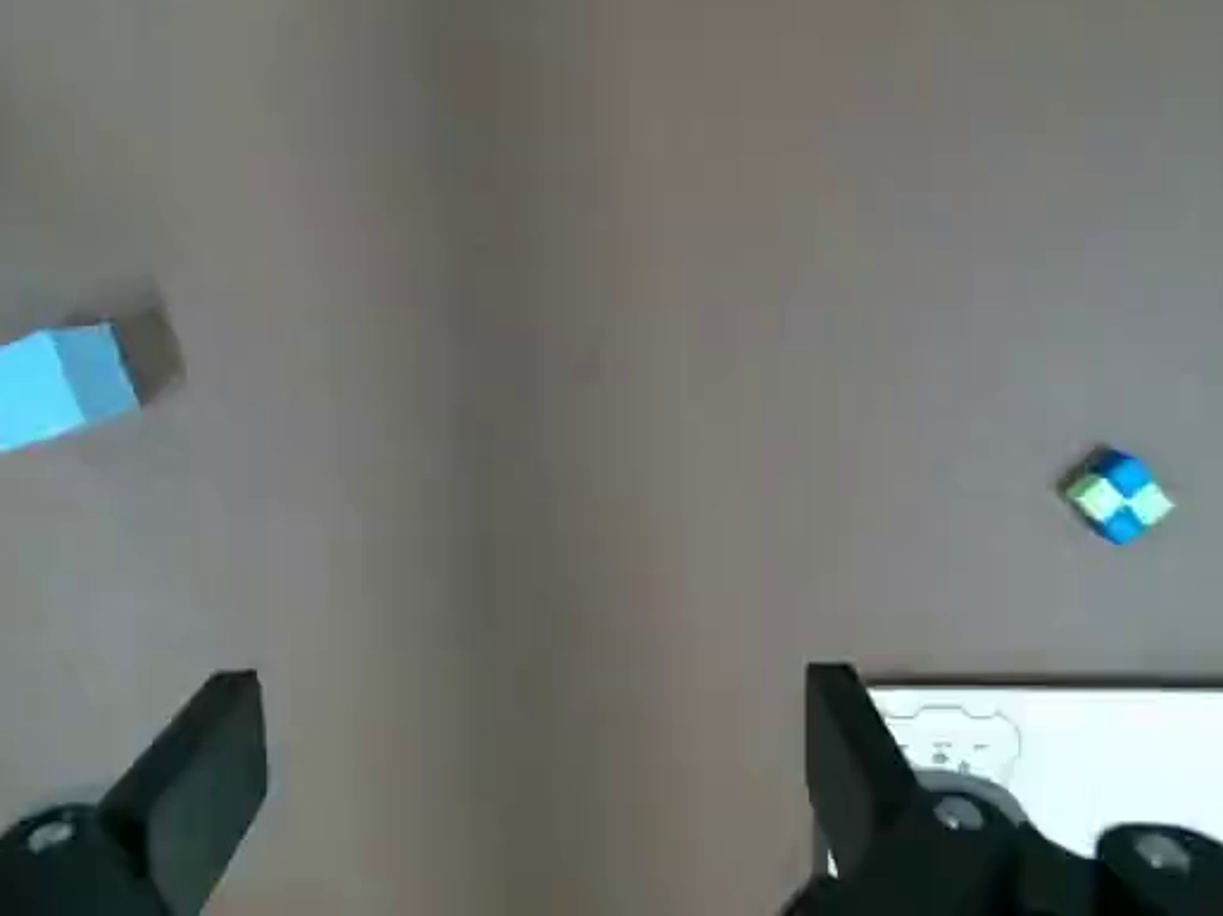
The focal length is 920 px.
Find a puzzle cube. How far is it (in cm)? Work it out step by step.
Position in the image: (1117, 496)
Opposite edges: (1083, 519), (1150, 467)
Size in the image = √((1150 - 1083)² + (519 - 467)²) = 85 px
Actual size ≈ 5.0 cm
Depth = focal length · actual size / size in the image = 920 · 5.0 / 85 = 54.1 cm
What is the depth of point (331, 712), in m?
0.609
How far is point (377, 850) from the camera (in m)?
0.615
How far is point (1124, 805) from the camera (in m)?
0.580
